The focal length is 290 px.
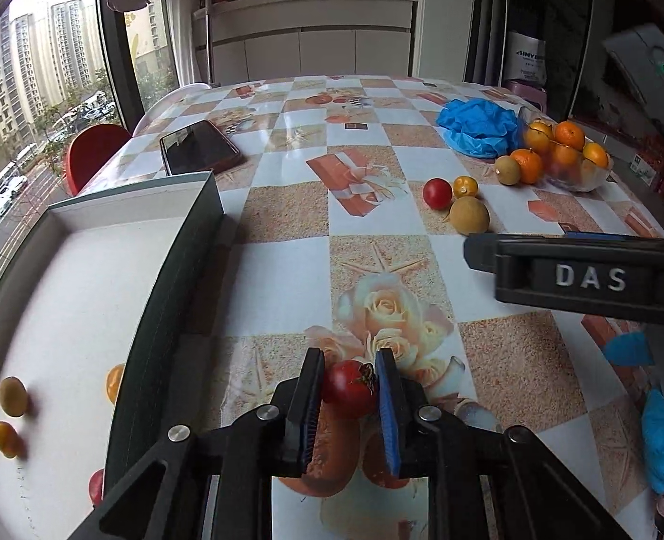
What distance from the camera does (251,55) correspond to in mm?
1202

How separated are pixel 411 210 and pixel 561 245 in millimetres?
133

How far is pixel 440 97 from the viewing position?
0.409 m

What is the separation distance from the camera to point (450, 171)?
23.7 centimetres

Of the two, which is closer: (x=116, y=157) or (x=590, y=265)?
(x=590, y=265)

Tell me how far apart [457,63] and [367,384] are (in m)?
1.634

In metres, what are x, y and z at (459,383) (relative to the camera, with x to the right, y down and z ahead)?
(0.057, 0.051, 0.117)

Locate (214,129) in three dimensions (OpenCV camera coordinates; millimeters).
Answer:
(-144, -170, 308)

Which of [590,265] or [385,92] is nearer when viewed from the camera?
[590,265]

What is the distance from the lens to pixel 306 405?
8.3 cm

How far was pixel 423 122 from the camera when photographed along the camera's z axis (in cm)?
32.1

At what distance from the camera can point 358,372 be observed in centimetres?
10.4

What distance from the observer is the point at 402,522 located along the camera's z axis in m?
0.079

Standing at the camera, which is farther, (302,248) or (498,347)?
(302,248)

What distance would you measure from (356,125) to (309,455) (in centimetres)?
32.1

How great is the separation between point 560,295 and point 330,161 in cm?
21.7

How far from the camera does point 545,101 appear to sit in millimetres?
1176
